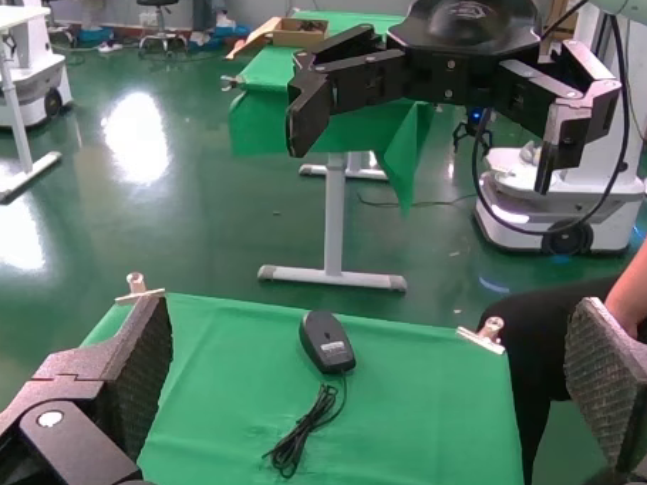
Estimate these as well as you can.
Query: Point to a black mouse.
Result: [327, 343]
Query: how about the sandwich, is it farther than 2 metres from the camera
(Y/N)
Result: Sandwich not visible.
